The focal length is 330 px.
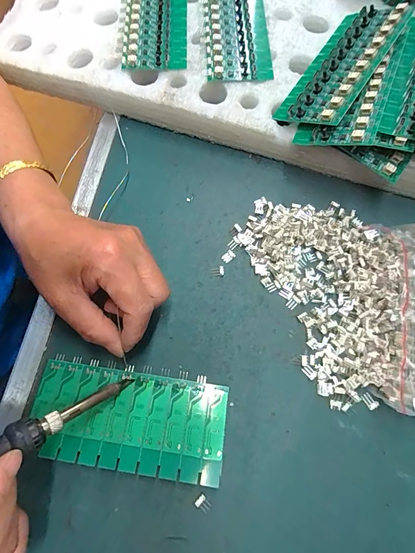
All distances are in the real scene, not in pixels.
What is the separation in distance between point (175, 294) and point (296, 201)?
0.459ft

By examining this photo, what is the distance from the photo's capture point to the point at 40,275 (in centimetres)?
21.3

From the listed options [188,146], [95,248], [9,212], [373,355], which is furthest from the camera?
[188,146]

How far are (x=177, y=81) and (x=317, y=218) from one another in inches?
7.23

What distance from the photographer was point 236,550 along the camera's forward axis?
224mm

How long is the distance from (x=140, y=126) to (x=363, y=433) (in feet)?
1.09

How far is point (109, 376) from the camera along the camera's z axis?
0.25m

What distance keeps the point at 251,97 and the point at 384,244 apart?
6.95 inches

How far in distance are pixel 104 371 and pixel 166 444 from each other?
2.72 inches

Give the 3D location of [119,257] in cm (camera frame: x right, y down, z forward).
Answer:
(-5.7, -1.2, 20.6)

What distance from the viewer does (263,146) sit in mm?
298

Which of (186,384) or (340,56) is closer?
(186,384)

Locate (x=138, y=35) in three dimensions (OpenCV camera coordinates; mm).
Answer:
(-68, -241, 309)

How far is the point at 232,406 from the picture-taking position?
9.83 inches

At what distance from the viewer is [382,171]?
26.7 cm

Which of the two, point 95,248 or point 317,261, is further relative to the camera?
point 317,261

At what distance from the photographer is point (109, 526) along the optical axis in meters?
0.23

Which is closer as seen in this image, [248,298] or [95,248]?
[95,248]

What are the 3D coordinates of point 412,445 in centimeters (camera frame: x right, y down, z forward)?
(14.6, 12.0, 24.5)

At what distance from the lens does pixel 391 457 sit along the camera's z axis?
0.24 metres

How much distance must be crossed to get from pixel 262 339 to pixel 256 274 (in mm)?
54

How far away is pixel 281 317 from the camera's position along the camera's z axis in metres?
0.27

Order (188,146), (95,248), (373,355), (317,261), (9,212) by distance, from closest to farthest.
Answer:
(95,248), (9,212), (373,355), (317,261), (188,146)
